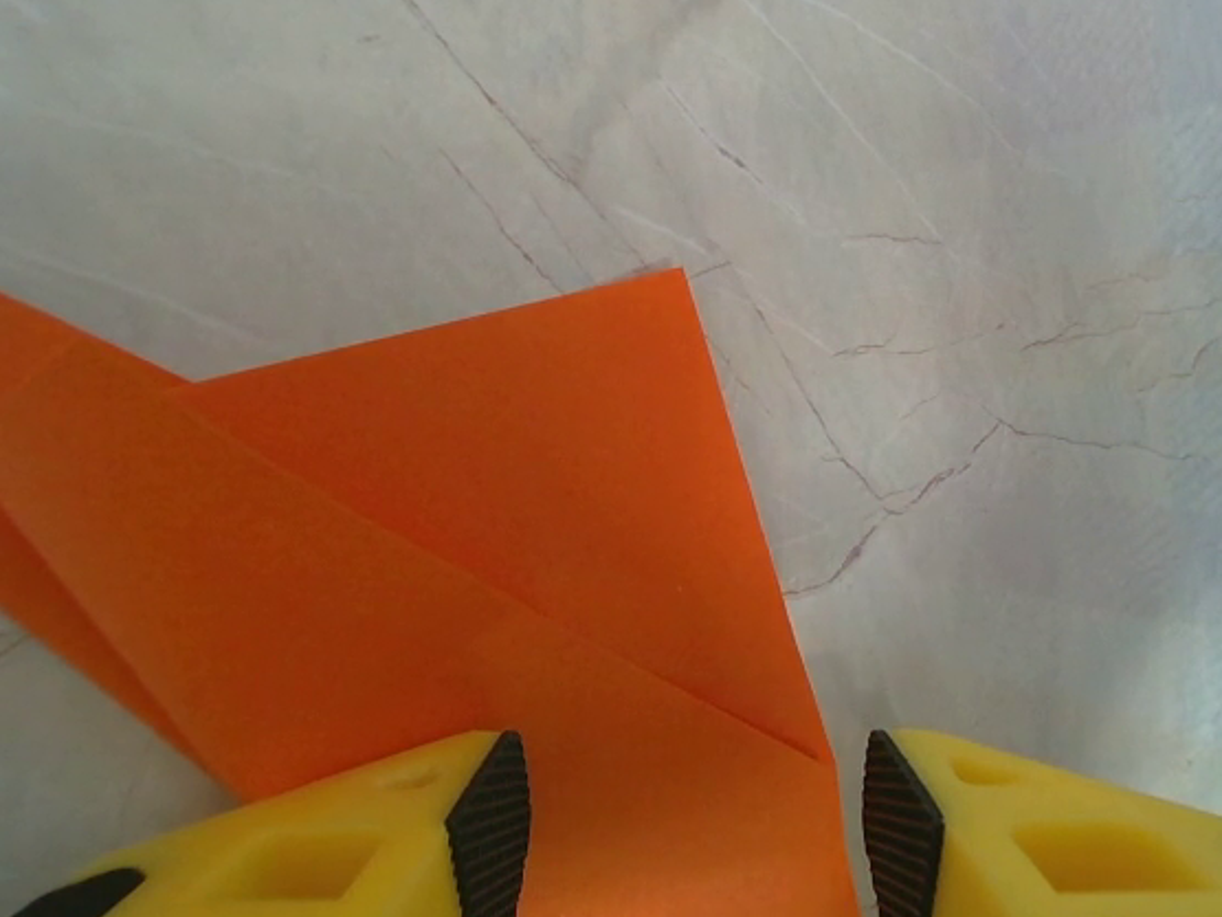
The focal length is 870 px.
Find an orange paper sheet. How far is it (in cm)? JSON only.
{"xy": [339, 559], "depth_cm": 8.3}
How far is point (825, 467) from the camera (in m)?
0.128
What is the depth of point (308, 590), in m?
0.081
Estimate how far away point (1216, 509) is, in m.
0.230
